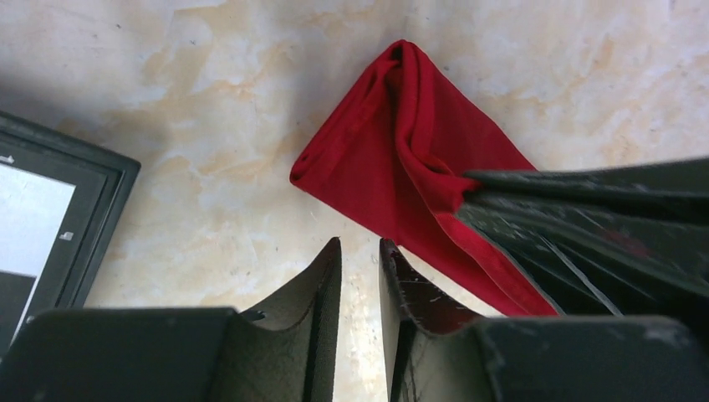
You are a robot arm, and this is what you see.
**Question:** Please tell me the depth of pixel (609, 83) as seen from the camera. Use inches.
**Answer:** The depth is 8.9 in.

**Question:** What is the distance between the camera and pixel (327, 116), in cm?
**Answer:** Pixel (327, 116) sits about 16.4 cm away.

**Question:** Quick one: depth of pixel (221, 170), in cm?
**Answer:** It's 15.5 cm away.

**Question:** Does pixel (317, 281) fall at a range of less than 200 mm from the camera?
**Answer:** Yes.

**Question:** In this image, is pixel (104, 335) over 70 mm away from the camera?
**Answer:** No.

